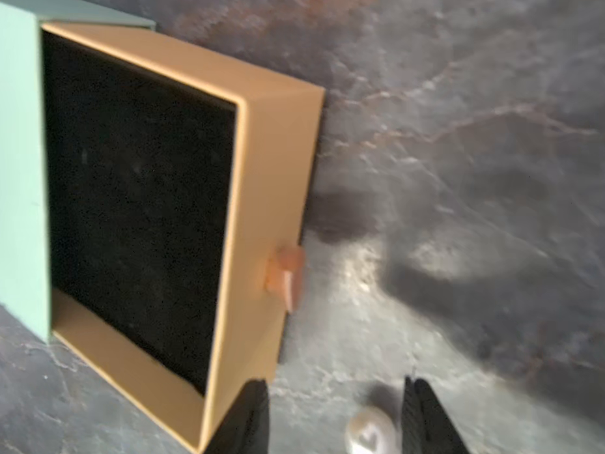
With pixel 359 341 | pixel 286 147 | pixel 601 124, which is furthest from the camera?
pixel 359 341

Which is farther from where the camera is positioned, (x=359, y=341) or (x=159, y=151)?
(x=359, y=341)

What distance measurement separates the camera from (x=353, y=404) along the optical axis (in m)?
0.13

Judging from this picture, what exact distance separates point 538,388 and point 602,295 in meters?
0.03

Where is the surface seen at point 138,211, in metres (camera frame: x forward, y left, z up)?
(0.115, 0.041, 0.005)

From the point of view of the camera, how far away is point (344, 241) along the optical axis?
0.383ft

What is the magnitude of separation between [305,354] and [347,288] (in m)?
0.03

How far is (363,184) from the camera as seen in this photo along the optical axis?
108 millimetres

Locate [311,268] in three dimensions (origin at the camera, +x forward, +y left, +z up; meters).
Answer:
(0.126, -0.003, -0.010)

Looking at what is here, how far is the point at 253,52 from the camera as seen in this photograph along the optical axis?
113 millimetres

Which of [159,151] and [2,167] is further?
[2,167]

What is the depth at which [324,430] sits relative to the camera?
143 mm

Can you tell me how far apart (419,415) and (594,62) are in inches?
2.78

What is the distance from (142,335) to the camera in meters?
0.13

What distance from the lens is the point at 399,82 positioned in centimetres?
9.5

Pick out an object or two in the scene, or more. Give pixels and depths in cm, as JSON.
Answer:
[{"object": "tan tray", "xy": [271, 157], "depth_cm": 9.6}]

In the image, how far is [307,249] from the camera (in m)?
0.12

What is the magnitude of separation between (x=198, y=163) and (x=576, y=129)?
78 mm
